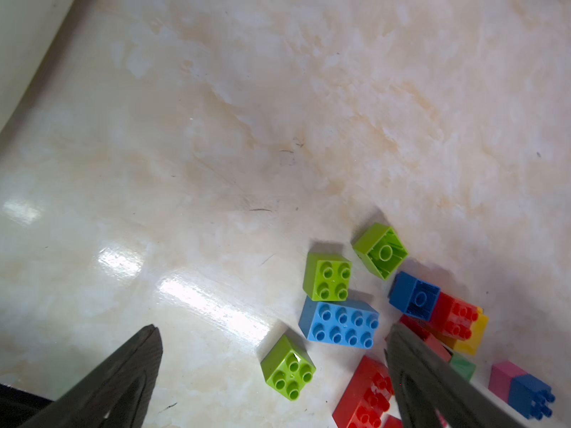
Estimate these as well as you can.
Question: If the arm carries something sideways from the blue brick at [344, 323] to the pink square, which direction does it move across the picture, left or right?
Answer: right

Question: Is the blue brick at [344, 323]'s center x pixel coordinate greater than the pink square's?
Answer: no

